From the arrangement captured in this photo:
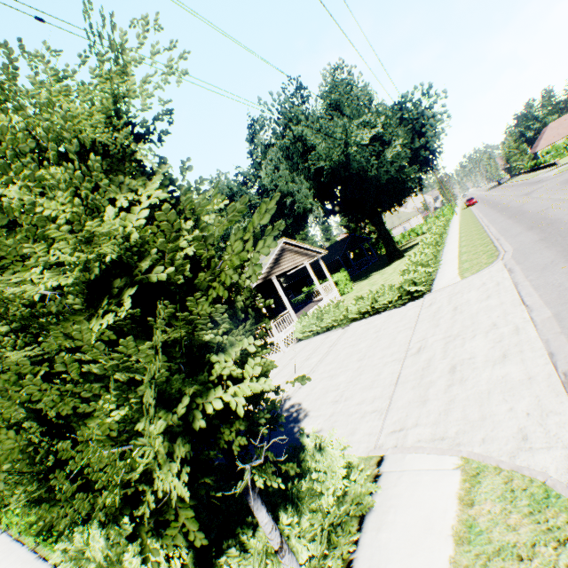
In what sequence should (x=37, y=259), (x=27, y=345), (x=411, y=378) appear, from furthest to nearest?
(x=411, y=378) → (x=27, y=345) → (x=37, y=259)

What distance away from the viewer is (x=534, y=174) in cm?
5041

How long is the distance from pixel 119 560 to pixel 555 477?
708cm

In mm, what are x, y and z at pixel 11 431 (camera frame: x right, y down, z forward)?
(-2163, 1175, 2258)

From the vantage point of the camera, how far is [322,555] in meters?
3.54

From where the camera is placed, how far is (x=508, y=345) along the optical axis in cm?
650

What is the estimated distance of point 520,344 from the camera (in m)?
6.33

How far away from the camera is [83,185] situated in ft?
6.64

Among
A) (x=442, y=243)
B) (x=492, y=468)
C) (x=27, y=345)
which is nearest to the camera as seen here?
(x=27, y=345)

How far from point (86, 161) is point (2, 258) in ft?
4.77

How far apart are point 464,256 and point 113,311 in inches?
759

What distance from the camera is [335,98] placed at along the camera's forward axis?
30.0 meters

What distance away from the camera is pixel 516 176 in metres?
75.6

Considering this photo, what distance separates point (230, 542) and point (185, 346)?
3444 mm

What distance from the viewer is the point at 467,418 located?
5.06 metres

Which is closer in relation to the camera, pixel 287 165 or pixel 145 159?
pixel 145 159

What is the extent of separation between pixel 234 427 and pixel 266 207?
6.94 feet

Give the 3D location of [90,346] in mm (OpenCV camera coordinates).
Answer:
(-1198, 388, 1763)

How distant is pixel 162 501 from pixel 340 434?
16.3ft

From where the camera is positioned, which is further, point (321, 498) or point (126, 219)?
point (321, 498)

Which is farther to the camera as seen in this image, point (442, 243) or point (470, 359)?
point (442, 243)

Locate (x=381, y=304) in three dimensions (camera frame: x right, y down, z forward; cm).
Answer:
(505, 108, 1476)

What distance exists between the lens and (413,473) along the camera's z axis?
14.8 ft
